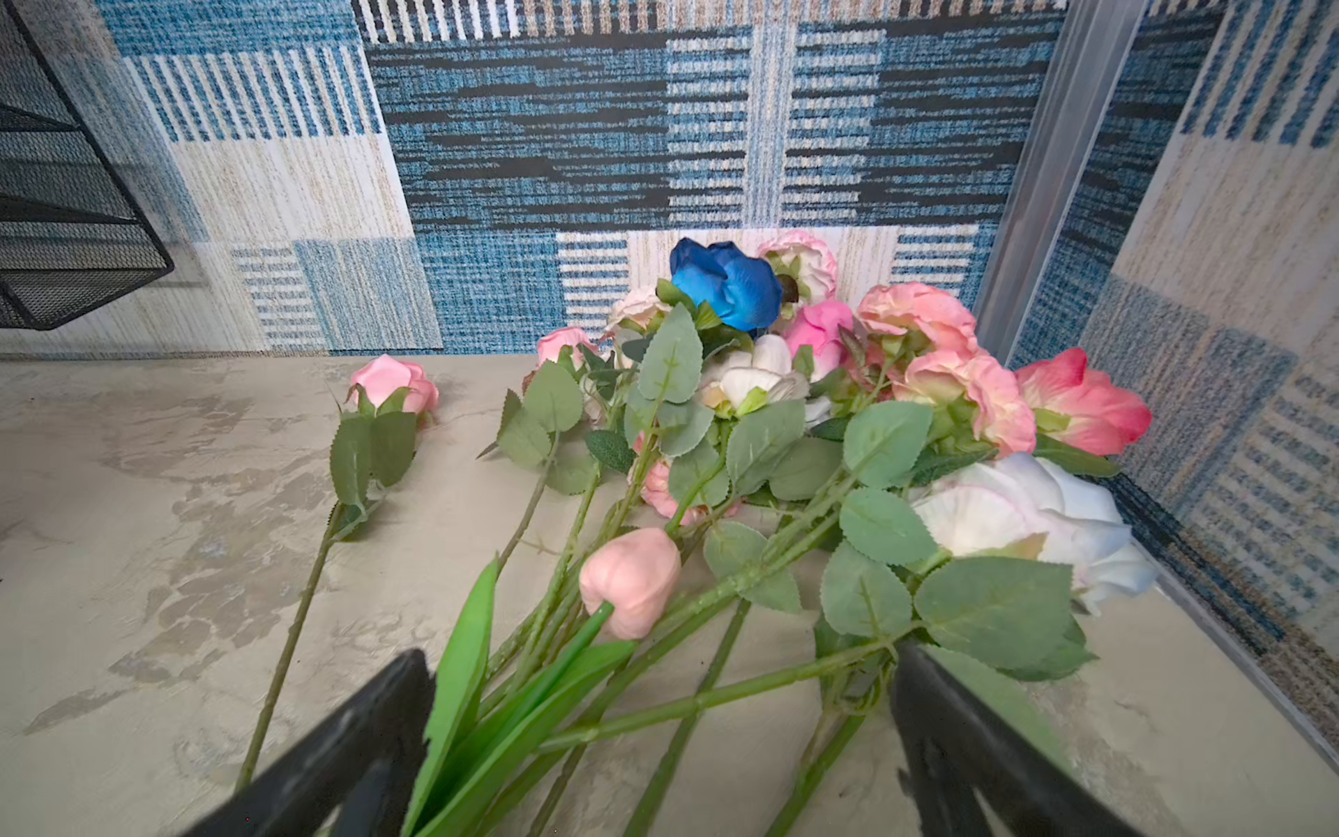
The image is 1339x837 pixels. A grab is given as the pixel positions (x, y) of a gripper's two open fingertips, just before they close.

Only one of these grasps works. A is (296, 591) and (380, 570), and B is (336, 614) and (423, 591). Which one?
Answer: A

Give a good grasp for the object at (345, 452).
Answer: [[324, 492], [380, 485]]

